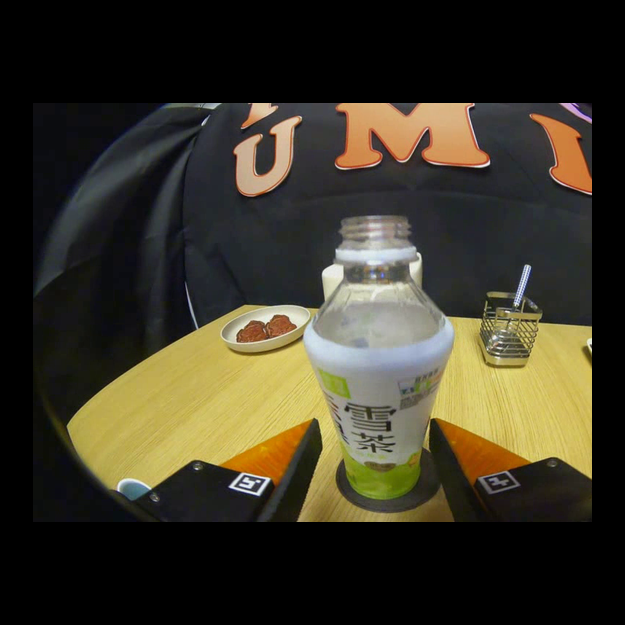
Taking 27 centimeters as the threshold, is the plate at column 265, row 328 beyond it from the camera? yep
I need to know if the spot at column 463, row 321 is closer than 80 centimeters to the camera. yep
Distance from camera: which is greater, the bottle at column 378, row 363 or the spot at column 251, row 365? the spot at column 251, row 365
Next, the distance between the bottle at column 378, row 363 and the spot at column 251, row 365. approximately 32.8 centimeters
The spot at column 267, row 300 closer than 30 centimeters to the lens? nope
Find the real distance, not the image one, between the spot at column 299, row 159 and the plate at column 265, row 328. approximately 49.6 centimeters
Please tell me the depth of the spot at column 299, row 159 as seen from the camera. approximately 50.9 centimeters
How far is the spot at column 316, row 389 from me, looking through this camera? approximately 27.7 centimeters
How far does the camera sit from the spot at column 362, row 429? approximately 8.4 centimeters
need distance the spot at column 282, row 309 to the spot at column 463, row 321 approximately 37.7 centimeters
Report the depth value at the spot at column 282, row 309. approximately 54.1 centimeters
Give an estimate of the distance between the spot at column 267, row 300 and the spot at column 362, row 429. approximately 68.6 centimeters
